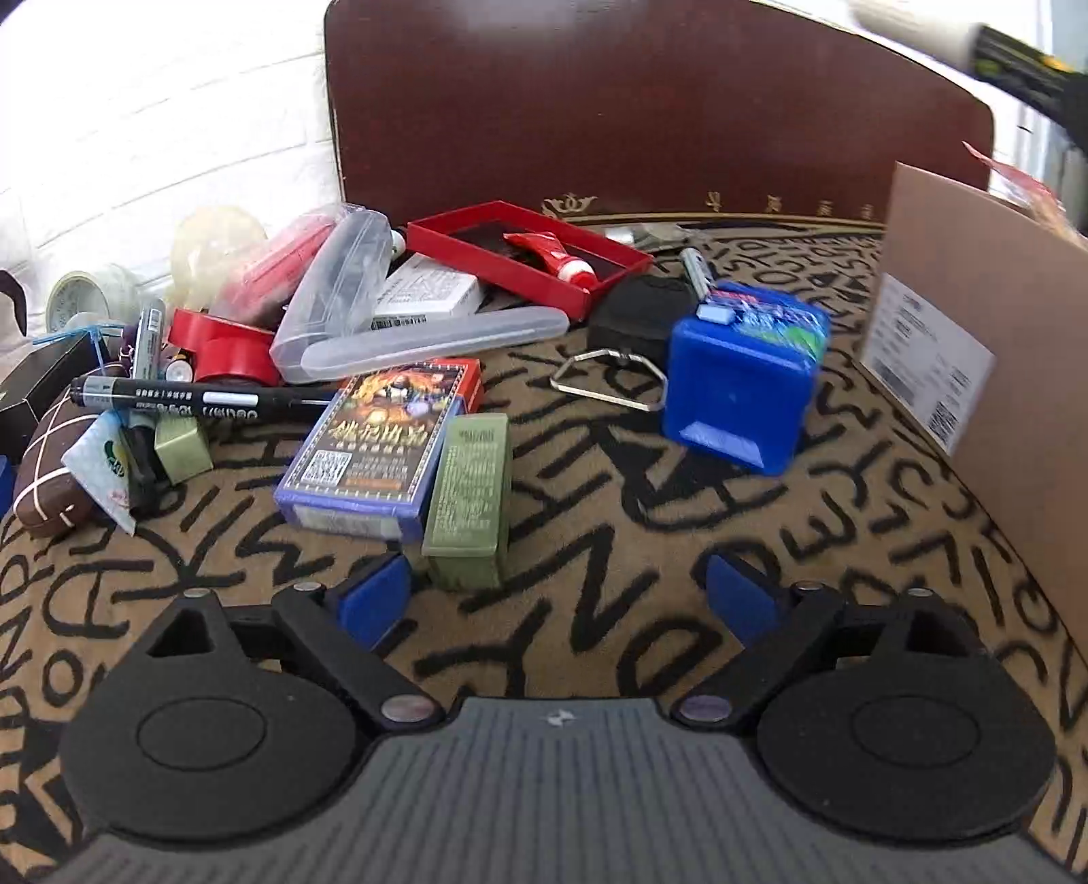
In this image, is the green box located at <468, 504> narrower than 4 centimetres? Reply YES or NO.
YES
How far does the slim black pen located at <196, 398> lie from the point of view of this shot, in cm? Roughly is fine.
17 centimetres
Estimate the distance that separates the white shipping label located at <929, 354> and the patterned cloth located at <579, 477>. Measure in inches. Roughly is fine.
6 inches
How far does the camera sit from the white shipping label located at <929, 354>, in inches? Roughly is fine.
7 inches
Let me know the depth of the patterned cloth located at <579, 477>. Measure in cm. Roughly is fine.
18 centimetres
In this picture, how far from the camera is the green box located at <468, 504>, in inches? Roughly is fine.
6 inches
